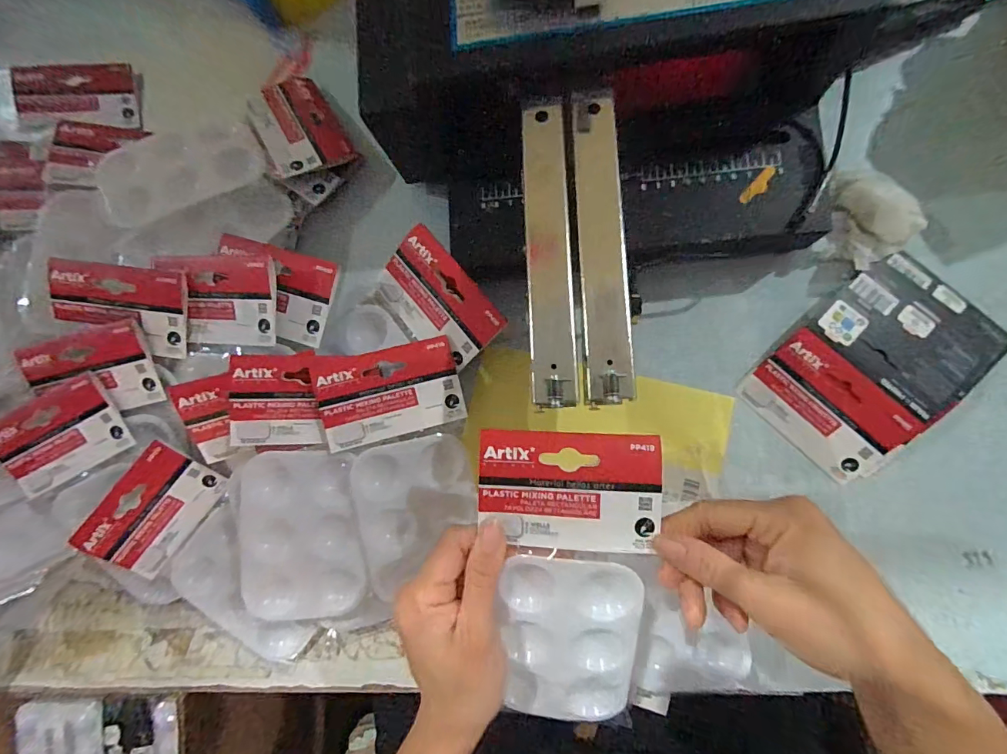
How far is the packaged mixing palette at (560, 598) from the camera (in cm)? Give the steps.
Edge pixels: (571, 432), (560, 720)
True size ≈ 16.7 cm
Apparent size = √((571 − 560)² + (720 − 432)²) = 288 px
Focal length ≈ 440 px
Depth = focal length × true size ÷ apparent size = 440 × 16.7 ÷ 288 = 25.5 cm
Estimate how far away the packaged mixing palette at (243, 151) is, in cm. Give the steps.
Edge pixels: (97, 188), (336, 114)
True size ≈ 19.7 cm
Apparent size = √((336 − 97)² + (188 − 114)²) = 250 px
Depth = focal length × true size ÷ apparent size = 440 × 19.7 ÷ 250 = 34.7 cm
